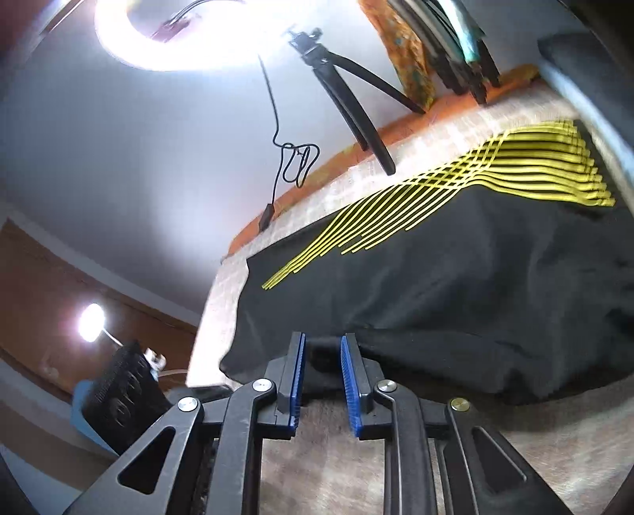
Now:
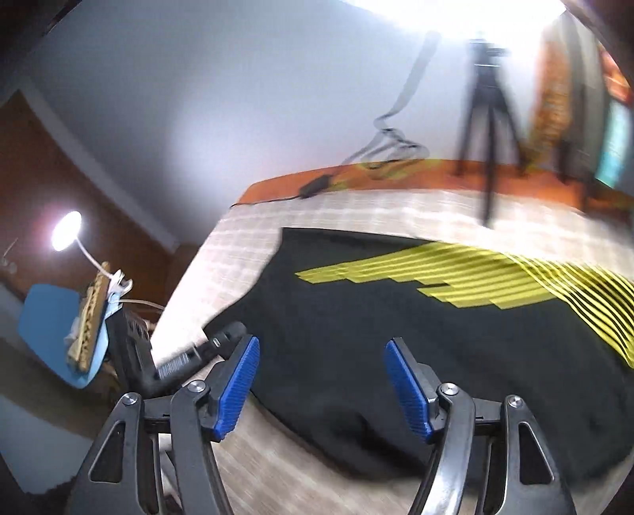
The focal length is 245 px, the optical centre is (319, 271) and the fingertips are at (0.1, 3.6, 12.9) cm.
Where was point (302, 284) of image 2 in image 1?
[266, 293]
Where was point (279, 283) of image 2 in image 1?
[252, 301]
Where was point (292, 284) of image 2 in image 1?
[260, 296]
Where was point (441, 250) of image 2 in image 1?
[351, 212]
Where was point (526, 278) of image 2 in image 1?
[426, 191]
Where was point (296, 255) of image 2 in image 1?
[260, 274]
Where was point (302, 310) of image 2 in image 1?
[270, 312]
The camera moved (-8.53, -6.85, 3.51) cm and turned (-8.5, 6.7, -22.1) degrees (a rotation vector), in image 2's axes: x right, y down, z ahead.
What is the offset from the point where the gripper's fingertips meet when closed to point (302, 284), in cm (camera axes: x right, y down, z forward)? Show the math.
In image 1: (266, 293)
Lens distortion: small
Corrected for the turn = (266, 293) rotated by (8.5, -6.7, 22.1) degrees = (238, 230)
Parallax in x = 238 − 302 = -64 px
Pixels from centre = 238 − 319 = -81 px
Depth = (focal length × move right − pixels from centre × move ahead) / parallax = (245 × (-8.53) − (-81) × 3.51) / (-64) = (-2089.85 − (-284.31)) / (-64) = -1805.54 / (-64) = 28.2 cm
Right of the camera = (x − centre x) × depth / focal length = (302 − 319) × 28.2 / 245 = -2.0 cm
Down from the camera = (y − centre y) × depth / focal length = (284 − 271) × 28.2 / 245 = 1.5 cm
From the fingertips = (right, down, depth) − fingertips = (-2.0, 1.5, 28.2) − (0.1, 3.6, 12.9) = (-2.1, -2.1, 15.3) cm
Would closing now pinch that exact spot? no
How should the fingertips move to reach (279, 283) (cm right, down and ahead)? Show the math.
In image 1: (252, 301)
Lens distortion: small
Corrected for the turn = (252, 301) rotated by (8.5, -6.7, 22.1) degrees = (221, 232)
Parallax in x = 221 − 279 = -58 px
Pixels from centre = 221 − 319 = -98 px
Depth = (focal length × move right − pixels from centre × move ahead) / parallax = (245 × (-8.53) − (-98) × 3.51) / (-58) = (-2089.85 − (-343.98)) / (-58) = -1745.87 / (-58) = 30.1 cm
Right of the camera = (x − centre x) × depth / focal length = (279 − 319) × 30.1 / 245 = -4.9 cm
Down from the camera = (y − centre y) × depth / focal length = (283 − 271) × 30.1 / 245 = 1.5 cm
From the fingertips = (right, down, depth) − fingertips = (-4.9, 1.5, 30.1) − (0.1, 3.6, 12.9) = (-5.0, -2.1, 17.2) cm
Would closing now pinch that exact spot? no
